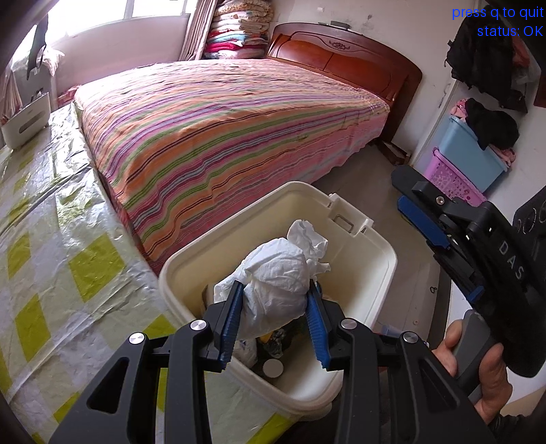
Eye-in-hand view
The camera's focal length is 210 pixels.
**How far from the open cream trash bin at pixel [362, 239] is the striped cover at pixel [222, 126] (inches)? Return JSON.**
{"value_in": 12.2}

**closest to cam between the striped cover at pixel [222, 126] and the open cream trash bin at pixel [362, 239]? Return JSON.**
{"value": "open cream trash bin"}

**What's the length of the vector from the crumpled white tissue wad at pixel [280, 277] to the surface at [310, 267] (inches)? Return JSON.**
{"value_in": 0.8}

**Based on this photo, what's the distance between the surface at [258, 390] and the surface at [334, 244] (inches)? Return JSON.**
{"value_in": 8.2}

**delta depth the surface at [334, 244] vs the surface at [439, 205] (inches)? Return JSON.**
{"value_in": 7.5}

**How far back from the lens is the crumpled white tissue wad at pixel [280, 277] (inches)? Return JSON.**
{"value_in": 4.2}

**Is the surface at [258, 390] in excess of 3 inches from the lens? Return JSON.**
{"value": true}

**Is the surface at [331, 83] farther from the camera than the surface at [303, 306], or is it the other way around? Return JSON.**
{"value": "surface at [331, 83]"}

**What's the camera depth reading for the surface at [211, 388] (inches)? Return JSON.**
{"value_in": 4.2}

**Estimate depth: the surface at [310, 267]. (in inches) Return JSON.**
{"value_in": 4.6}

